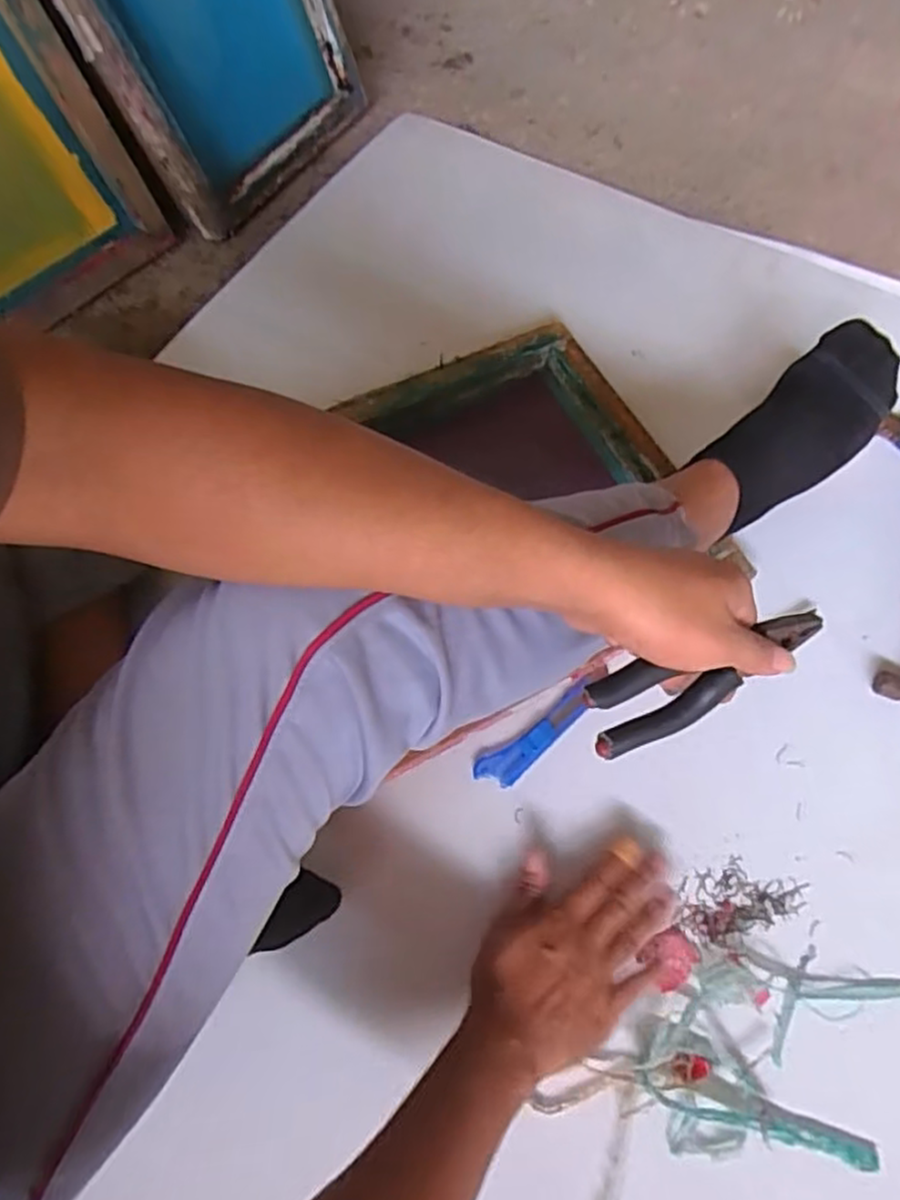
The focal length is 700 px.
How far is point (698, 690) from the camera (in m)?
0.40
